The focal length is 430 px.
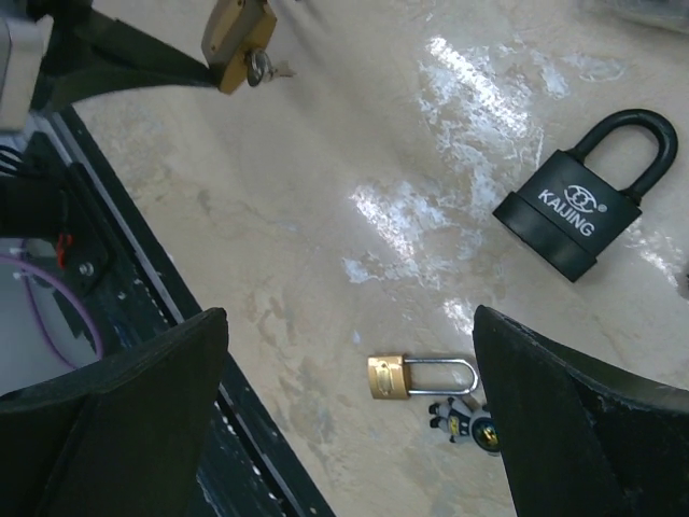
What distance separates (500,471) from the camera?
0.853 ft

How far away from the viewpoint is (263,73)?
0.798 feet

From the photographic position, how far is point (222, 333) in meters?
0.143

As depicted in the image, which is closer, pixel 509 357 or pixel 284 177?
pixel 509 357

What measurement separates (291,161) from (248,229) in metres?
0.068

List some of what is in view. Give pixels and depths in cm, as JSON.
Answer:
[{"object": "black padlock", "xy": [587, 206], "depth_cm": 21.0}, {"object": "small brass padlock", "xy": [420, 377], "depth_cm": 28.3}, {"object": "table", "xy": [347, 324], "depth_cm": 30.8}]

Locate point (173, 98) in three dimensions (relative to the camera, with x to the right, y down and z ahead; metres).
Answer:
(-0.164, -0.152, 0.384)

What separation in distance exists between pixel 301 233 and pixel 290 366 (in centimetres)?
10.5

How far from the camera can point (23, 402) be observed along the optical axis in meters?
0.069

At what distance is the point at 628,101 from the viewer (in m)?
0.221

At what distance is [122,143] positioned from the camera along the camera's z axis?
422 millimetres

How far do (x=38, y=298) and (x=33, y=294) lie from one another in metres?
0.011

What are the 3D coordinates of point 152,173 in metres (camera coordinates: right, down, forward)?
(-0.192, -0.087, 0.403)

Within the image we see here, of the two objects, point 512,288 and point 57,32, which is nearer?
point 57,32

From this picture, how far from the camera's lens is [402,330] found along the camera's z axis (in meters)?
0.287

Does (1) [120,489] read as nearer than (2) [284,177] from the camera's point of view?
Yes

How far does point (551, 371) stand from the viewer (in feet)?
0.295

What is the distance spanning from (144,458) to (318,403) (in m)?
0.242
